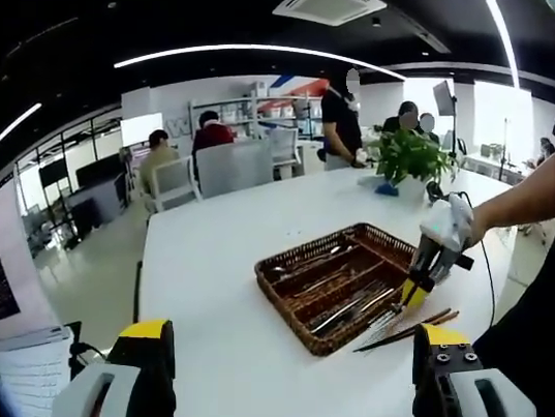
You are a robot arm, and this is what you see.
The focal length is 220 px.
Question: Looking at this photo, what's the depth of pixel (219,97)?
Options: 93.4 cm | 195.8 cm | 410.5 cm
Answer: 410.5 cm

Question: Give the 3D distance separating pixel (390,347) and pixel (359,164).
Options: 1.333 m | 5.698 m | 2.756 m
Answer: 1.333 m

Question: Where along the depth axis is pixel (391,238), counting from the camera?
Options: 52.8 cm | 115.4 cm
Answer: 52.8 cm

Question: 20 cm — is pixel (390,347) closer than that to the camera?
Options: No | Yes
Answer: No

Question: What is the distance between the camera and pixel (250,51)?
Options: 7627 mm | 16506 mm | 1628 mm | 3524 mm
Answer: 3524 mm

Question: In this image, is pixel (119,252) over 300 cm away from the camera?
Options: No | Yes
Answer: No

